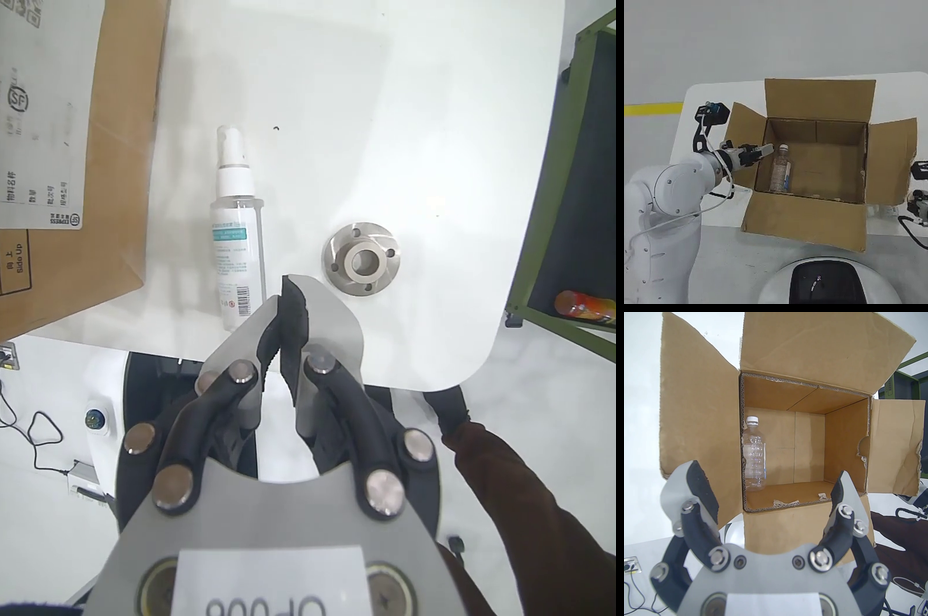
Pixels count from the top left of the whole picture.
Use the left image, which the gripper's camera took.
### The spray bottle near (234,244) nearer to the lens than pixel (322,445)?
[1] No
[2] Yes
1

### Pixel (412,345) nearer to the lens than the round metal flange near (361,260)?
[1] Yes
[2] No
2

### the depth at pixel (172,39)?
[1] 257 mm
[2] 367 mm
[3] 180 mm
3

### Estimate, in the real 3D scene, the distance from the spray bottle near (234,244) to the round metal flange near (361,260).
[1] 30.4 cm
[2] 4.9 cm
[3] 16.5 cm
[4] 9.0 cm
4

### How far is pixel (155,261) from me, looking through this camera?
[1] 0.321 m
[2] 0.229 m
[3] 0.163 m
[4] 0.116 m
2

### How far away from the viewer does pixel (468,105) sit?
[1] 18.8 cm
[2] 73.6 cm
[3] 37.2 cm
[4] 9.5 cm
1

